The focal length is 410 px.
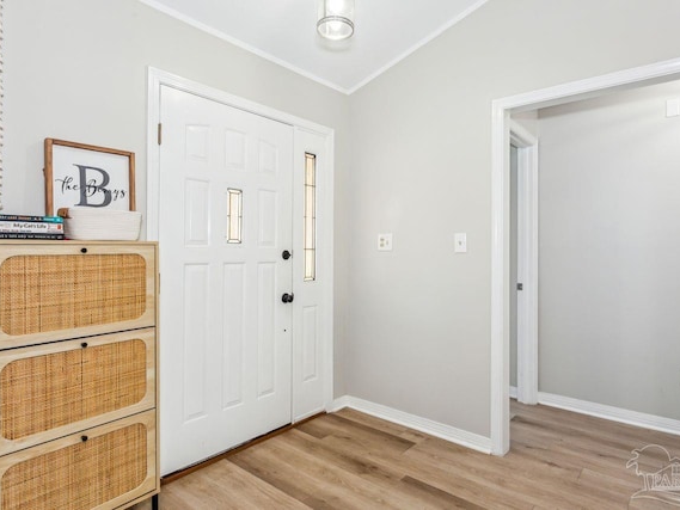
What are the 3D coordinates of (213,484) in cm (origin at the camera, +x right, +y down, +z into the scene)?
(-64, 117, 213)

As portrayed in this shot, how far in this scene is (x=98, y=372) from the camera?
5.47 ft

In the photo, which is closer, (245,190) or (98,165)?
(98,165)

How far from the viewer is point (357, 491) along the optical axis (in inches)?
81.4

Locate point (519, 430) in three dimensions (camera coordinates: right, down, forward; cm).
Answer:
(121, 118, 276)

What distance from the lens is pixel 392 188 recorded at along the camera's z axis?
297 centimetres

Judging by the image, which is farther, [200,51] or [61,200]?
[200,51]

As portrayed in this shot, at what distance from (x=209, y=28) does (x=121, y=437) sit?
2.11 metres

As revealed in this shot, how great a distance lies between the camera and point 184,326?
2.24 m

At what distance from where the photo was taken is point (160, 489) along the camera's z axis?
2.05 m

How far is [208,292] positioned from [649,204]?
2.97 meters

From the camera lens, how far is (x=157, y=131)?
213 cm

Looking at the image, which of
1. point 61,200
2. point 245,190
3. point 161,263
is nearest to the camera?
point 61,200

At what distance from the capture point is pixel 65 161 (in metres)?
1.82

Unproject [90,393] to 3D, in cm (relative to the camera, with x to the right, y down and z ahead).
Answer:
(-97, 54, 164)

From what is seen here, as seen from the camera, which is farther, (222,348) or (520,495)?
(222,348)

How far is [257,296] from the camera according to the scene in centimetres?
260

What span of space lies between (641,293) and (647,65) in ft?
5.24

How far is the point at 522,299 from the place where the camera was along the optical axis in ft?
10.8

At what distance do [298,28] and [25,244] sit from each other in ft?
6.12

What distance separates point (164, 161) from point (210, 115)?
1.32 feet

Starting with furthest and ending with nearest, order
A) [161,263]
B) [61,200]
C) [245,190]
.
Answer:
[245,190] > [161,263] > [61,200]

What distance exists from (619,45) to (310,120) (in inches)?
72.6
